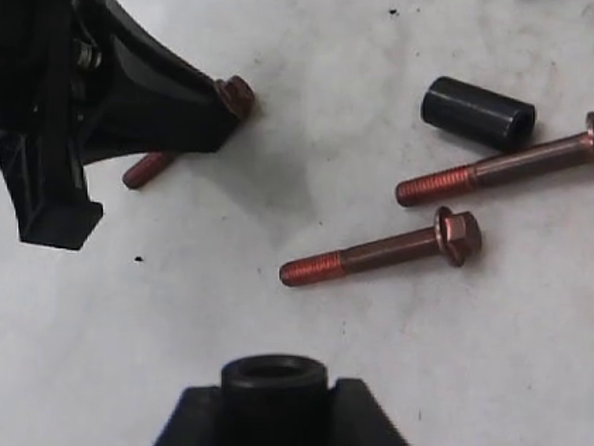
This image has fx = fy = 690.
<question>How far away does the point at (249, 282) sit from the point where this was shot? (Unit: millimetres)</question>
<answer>That's 274 mm.</answer>
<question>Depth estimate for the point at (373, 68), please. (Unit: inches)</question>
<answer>Maybe 11.0 in.</answer>
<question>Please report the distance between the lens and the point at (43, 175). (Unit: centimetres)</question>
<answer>About 20.9 cm.</answer>
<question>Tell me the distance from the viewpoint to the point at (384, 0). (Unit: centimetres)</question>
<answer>28.7 cm or so.</answer>
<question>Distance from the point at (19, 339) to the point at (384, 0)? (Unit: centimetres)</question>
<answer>I get 22.7 cm.</answer>
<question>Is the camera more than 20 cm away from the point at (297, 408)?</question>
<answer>No.</answer>
